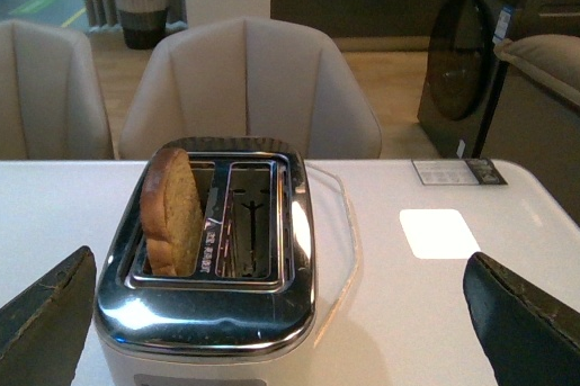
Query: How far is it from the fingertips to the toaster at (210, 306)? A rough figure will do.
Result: About 19 cm.
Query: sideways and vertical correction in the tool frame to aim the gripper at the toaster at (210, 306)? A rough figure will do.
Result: Left 3 cm; down 15 cm.
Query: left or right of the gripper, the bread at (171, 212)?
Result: Left.
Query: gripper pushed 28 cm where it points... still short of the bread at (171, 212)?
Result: No.
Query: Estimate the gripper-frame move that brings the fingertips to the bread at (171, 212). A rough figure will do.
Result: Left 6 cm; down 12 cm; forward 19 cm.
